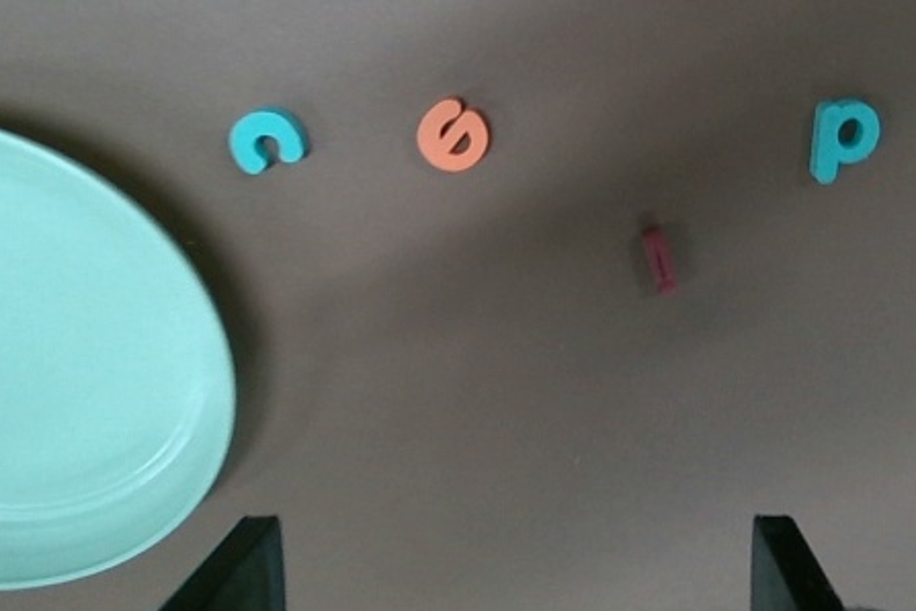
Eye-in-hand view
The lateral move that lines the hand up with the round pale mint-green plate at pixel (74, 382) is 186 millimeters left.
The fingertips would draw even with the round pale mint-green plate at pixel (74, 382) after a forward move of 146 millimeters.
